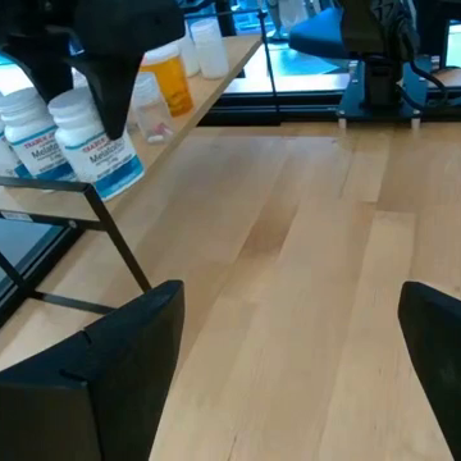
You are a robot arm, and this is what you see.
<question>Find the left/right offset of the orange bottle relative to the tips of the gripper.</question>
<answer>Just about 10.1 centimeters left.</answer>
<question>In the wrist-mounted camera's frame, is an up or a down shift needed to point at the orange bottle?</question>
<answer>In the picture, up.</answer>
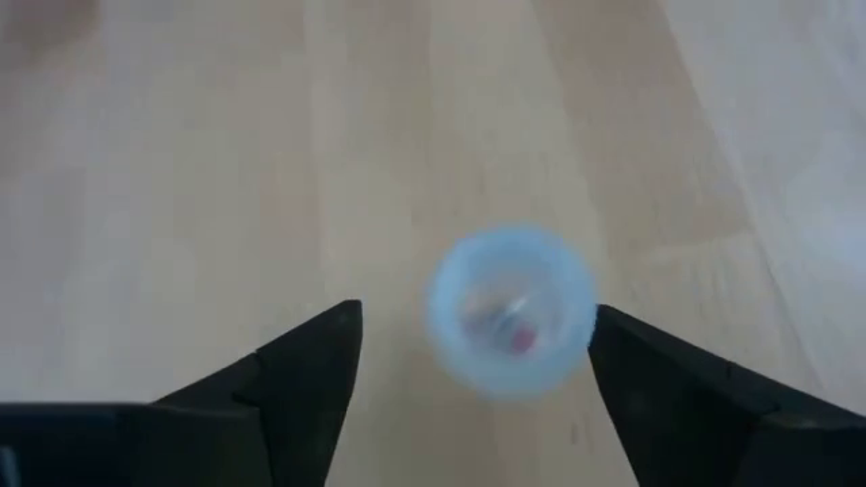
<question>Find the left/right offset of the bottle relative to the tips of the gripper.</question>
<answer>Just about 1.4 centimeters right.</answer>
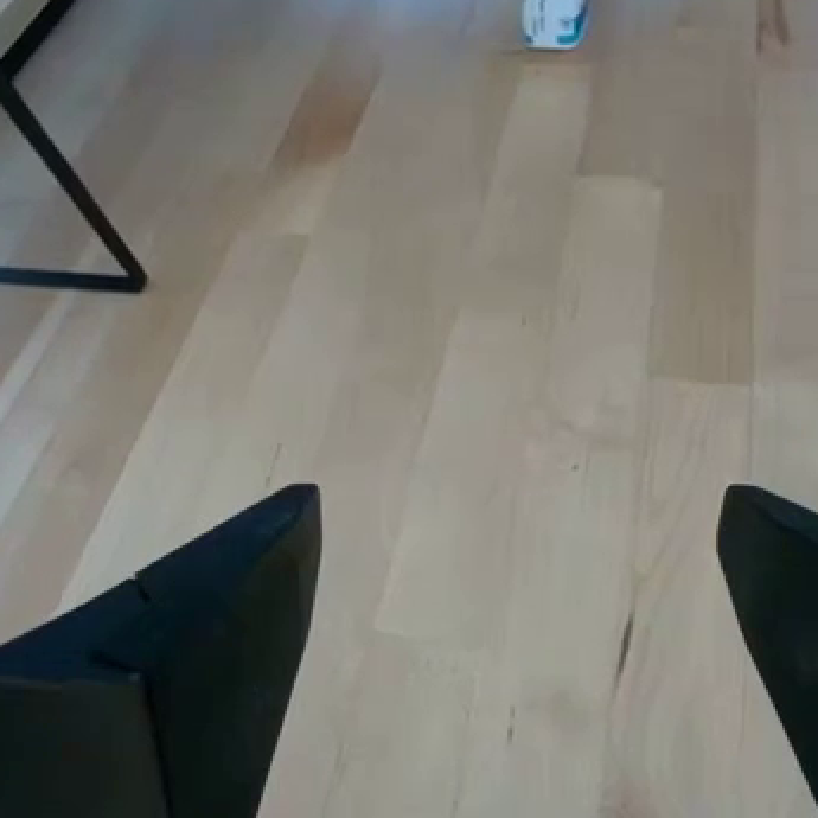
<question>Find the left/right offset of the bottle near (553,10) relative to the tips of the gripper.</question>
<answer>Just about 5.3 centimeters right.</answer>
